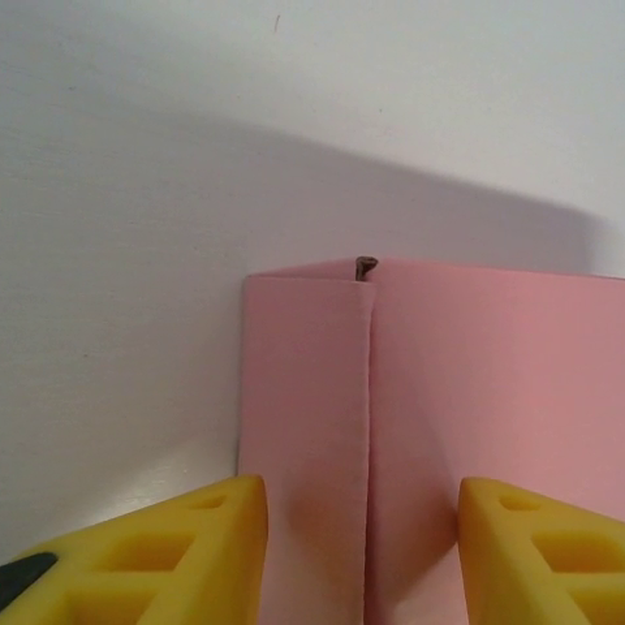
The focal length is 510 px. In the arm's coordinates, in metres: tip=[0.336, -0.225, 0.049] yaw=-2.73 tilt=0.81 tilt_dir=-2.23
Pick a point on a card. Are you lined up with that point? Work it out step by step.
Card: at (362, 500)
Spot straight below the gripper: (372, 501)
Error right in the image ≈ -0.009 m
Error up in the image ≈ 0.005 m
Image right, in the arm's axes = (cos(yaw), sin(yaw)) = (cos(-2.73), sin(-2.73)) = (-0.916, -0.400)
Image up, in the arm's axes = (-sin(yaw), cos(yaw)) = (0.400, -0.916)
Move = error right × image right + error up × image up = -0.009 × (-0.916, -0.400) + 0.005 × (0.400, -0.916) = (0.010, -0.001) m
New position = tip + move = (0.336, -0.225) + (0.010, -0.001) = (0.346, -0.226) m
Length of the move = √(0.010² + (-0.001)²) = 0.010 m
Lined up (within 0.02 m)? 0.010 < 0.02, so yes
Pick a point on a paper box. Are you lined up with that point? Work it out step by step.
Paper box: at (509, 405)
Spot straight below the gripper: (372, 501)
Error right in the image ≈ 0.024 m
Error up in the image ≈ 0.016 m
Image right, in the arm's axes = (cos(yaw), sin(yaw)) = (cos(-2.73), sin(-2.73)) = (-0.916, -0.400)
Image up, in the arm's axes = (-sin(yaw), cos(yaw)) = (0.400, -0.916)
Move = error right × image right + error up × image up = 0.024 × (-0.916, -0.400) + 0.016 × (0.400, -0.916) = (-0.016, -0.024) m
New position = tip + move = (0.336, -0.225) + (-0.016, -0.024) = (0.320, -0.249) m
Length of the move = √((-0.016)² + (-0.024)²) = 0.029 m
Lined up (within 0.02 m)? 0.029 ≥ 0.02, so no
